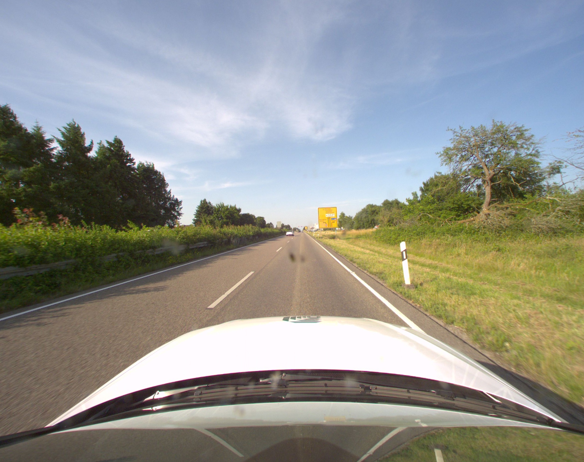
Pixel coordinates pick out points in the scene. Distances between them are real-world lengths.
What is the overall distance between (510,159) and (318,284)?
2537 cm

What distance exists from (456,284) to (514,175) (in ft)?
82.3

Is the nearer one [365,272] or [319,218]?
[365,272]

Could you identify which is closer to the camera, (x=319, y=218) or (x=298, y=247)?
(x=298, y=247)

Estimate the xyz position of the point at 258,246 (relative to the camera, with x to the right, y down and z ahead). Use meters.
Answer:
(-3.22, 1.46, 22.61)

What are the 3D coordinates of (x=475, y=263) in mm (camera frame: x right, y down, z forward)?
(6952, 1217, 8584)

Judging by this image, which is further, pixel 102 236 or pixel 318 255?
pixel 318 255

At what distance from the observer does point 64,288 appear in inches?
250

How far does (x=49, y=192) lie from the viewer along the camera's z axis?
2254 centimetres

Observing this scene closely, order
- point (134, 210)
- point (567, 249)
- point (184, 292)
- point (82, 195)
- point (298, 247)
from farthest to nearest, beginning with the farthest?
point (134, 210)
point (82, 195)
point (298, 247)
point (567, 249)
point (184, 292)

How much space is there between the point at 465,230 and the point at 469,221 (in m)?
6.39

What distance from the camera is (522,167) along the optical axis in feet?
63.7

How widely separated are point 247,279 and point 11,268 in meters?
5.36

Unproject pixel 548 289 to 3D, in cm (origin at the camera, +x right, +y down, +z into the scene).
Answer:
(638, 143, 558)

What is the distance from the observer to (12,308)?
16.5ft

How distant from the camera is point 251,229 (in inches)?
1237

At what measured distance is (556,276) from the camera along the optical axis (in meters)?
6.75

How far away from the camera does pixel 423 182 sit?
34.0m

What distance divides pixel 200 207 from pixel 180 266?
7071 cm

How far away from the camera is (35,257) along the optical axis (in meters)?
5.95

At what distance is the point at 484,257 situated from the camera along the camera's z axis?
9748 mm

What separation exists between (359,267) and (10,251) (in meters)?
10.2

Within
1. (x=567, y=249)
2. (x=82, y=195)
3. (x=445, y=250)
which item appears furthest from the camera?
(x=82, y=195)
